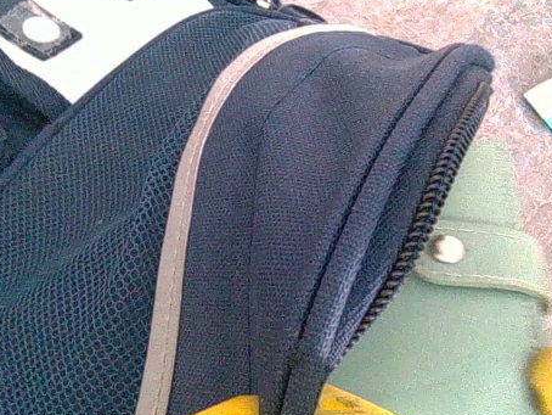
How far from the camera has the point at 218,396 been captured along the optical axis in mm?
110

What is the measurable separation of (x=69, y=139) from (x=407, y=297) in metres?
0.133

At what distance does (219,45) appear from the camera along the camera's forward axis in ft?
0.653

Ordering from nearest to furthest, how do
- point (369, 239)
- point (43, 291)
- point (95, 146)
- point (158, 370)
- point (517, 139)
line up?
point (369, 239) → point (158, 370) → point (43, 291) → point (95, 146) → point (517, 139)

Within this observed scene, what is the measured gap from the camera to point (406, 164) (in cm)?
8.2

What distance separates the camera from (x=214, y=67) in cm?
19.2

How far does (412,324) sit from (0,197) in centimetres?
14.4

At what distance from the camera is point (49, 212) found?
0.540 feet

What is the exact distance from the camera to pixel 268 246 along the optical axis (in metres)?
0.098

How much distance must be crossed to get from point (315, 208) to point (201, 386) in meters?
0.055

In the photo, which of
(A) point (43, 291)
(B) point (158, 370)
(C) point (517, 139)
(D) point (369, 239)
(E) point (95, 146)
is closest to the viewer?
(D) point (369, 239)

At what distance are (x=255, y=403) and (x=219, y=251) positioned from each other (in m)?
0.050

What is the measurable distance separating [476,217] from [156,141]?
0.373 ft

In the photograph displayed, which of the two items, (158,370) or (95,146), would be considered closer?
(158,370)

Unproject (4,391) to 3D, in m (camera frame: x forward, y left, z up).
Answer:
(0.133, 0.078, -0.052)

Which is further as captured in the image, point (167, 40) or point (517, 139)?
point (517, 139)

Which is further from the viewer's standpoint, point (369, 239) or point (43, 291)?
point (43, 291)

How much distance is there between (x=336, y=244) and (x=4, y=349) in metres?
0.115

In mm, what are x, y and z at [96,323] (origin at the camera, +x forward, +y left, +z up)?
(136, 52, -33)

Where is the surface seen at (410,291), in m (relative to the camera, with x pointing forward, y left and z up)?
(0.139, -0.040, -0.025)

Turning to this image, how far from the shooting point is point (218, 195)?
129 millimetres

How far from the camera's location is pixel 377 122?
0.090 m

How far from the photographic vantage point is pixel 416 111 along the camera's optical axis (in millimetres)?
85
